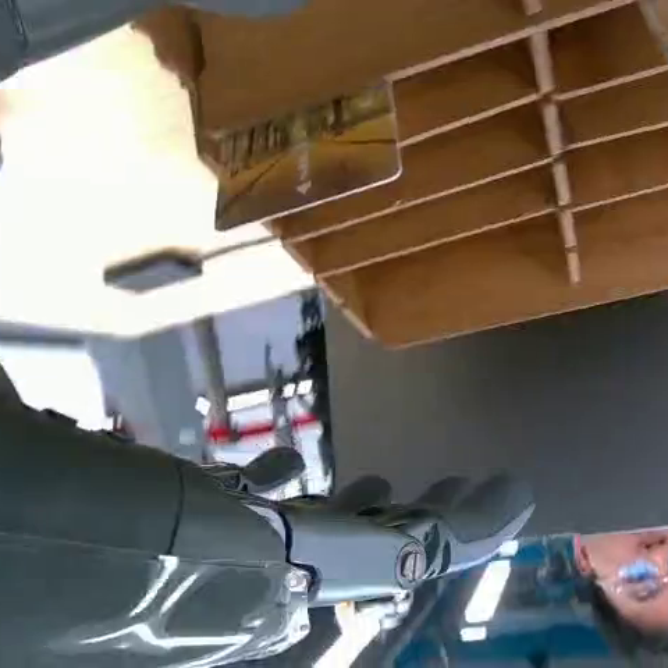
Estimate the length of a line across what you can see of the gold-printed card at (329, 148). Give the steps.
Actual span ≈ 5.5 cm
Endpoints: (217, 180), (397, 130)
Span in pixels = √((397 − 217)² + (180 − 130)²) = 187 px
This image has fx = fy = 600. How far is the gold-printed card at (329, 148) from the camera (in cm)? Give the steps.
Depth = focal length × actual span / span in pixels = 600 × 5.5 / 187 = 17.6 cm
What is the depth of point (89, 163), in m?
0.34
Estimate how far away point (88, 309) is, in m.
0.63
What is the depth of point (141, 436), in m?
1.54
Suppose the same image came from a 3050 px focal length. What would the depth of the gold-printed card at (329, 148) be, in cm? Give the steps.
Depth = focal length × actual span / span in pixels = 3050 × 5.5 / 187 = 89.7 cm
